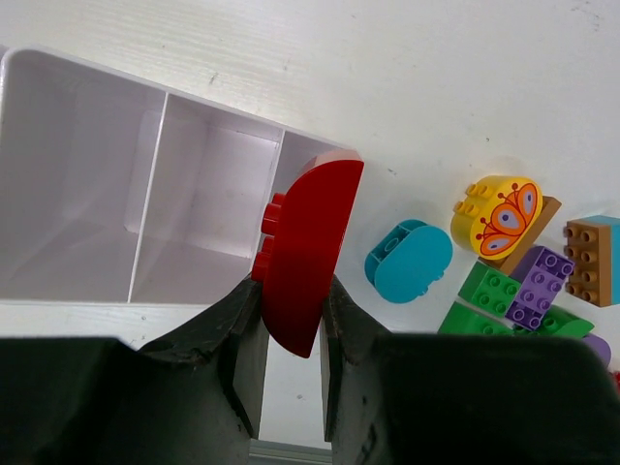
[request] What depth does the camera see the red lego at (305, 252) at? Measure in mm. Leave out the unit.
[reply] 111
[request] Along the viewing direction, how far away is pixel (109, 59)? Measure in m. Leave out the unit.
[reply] 0.250
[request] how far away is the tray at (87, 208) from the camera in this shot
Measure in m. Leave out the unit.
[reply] 0.255
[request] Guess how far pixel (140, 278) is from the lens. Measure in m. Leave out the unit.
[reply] 0.174
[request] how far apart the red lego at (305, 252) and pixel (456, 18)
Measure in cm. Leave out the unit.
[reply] 24.7
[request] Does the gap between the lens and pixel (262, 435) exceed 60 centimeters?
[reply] no
